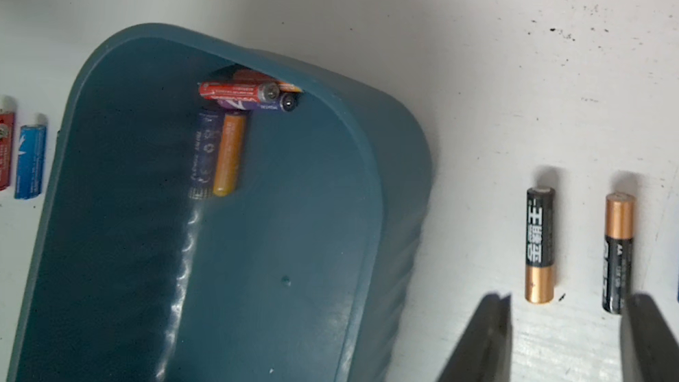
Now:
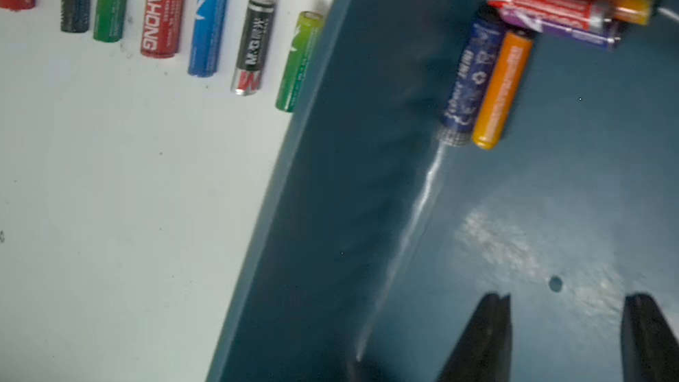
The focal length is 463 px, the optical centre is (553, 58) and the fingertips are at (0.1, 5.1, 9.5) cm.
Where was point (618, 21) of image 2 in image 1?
[286, 92]
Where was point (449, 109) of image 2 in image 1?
[193, 174]
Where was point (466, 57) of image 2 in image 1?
[197, 136]
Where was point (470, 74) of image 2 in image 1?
[202, 147]
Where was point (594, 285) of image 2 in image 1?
[305, 276]
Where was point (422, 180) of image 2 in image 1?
[186, 231]
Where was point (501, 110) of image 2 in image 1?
[229, 167]
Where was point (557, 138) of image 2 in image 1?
[270, 178]
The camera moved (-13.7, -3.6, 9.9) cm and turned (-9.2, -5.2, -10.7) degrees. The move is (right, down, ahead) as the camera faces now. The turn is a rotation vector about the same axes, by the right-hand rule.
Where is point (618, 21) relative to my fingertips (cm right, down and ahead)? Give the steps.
In image 1: (286, 92)
Lens distortion: small
With the camera's turn undone = (286, 92) rotated by (9.2, 5.2, 10.7) degrees = (342, -27)
Shift in x = 342 − 618 = -276 px
Pixels from centre = 342 − 553 = -211 px
Depth = (focal length × move right − pixels from centre × move ahead) / shift = (463 × (-13.7) − (-211) × 9.9) / (-276) = (-6343.1 − (-2088.9)) / (-276) = -4254.2 / (-276) = 15.4 cm
Right of the camera = (x − centre x) × depth / focal length = (618 − 553) × 15.4 / 463 = 2.2 cm
Down from the camera = (y − centre y) × depth / focal length = (21 − 58) × 15.4 / 463 = -1.2 cm
From the fingertips = (right, down, depth) − fingertips = (2.2, -1.2, 15.4) − (0.1, 5.1, 9.5) = (2.1, -6.3, 5.9) cm
Between the fingers? no
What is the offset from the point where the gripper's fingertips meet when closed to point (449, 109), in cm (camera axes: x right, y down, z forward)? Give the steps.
In image 1: (193, 174)
Lens distortion: small
With the camera's turn undone = (193, 174) rotated by (9.2, 5.2, 10.7) degrees = (253, 34)
Shift in x = 253 − 449 = -196 px
Pixels from centre = 253 − 553 = -300 px
Depth = (focal length × move right − pixels from centre × move ahead) / shift = (463 × (-13.7) − (-300) × 9.9) / (-196) = (-6343.1 − (-2970)) / (-196) = -3373.1 / (-196) = 17.2 cm
Right of the camera = (x − centre x) × depth / focal length = (449 − 553) × 17.2 / 463 = -3.9 cm
Down from the camera = (y − centre y) × depth / focal length = (109 − 58) × 17.2 / 463 = 1.9 cm
From the fingertips = (right, down, depth) − fingertips = (-3.9, 1.9, 17.2) − (0.1, 5.1, 9.5) = (-4.0, -3.2, 7.7) cm
Between the fingers? no
